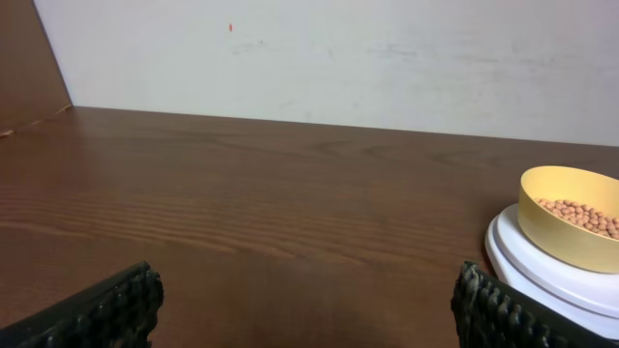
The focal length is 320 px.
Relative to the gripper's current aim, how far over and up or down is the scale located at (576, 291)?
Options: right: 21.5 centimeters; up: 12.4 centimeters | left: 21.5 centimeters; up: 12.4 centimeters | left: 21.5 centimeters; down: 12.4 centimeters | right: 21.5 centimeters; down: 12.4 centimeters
right: 21.5 centimeters; down: 12.4 centimeters

